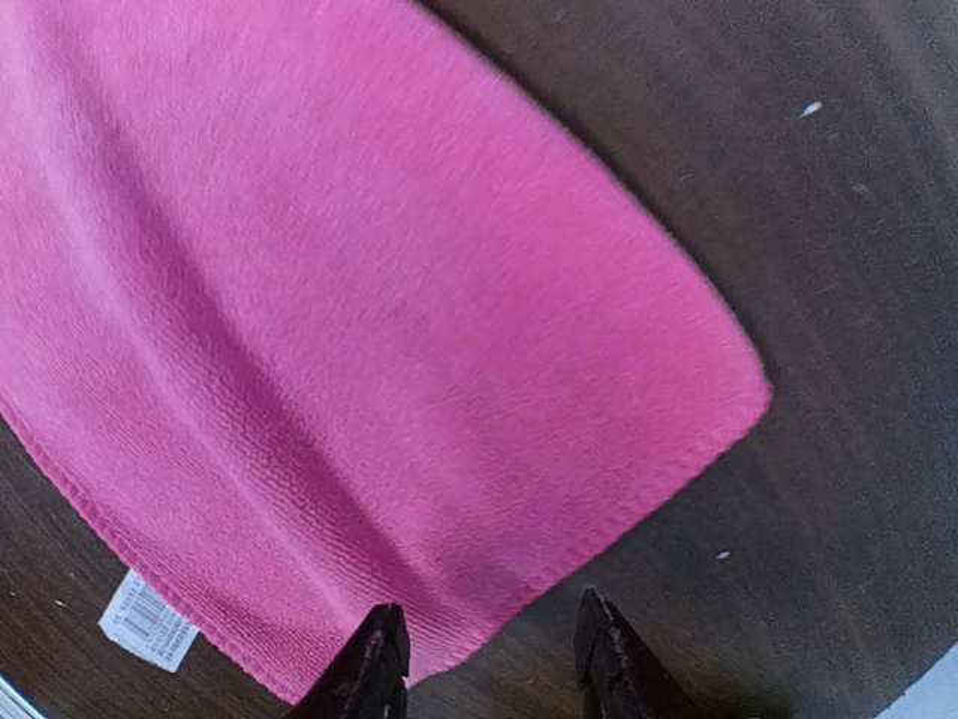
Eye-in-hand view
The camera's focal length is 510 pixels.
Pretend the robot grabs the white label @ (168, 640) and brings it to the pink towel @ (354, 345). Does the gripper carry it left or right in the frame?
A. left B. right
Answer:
B.
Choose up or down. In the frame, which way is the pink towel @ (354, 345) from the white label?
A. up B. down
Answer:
A.
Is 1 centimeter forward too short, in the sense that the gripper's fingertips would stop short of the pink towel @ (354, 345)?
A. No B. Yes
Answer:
B.
